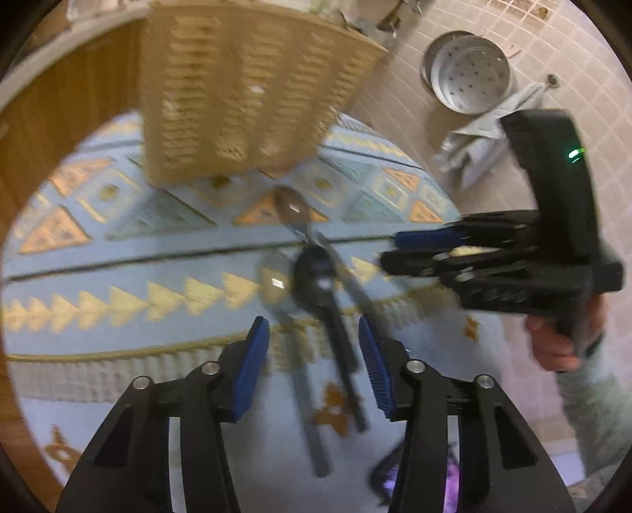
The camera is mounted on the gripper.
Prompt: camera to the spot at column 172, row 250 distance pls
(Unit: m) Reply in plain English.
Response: About 0.147 m from the camera.

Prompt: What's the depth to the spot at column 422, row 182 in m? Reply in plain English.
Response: It's about 0.360 m away.

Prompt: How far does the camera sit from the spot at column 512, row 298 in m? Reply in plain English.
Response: Depth: 0.103 m.

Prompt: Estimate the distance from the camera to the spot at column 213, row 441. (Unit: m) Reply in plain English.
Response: About 0.046 m.

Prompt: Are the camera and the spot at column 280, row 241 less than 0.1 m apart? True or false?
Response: False

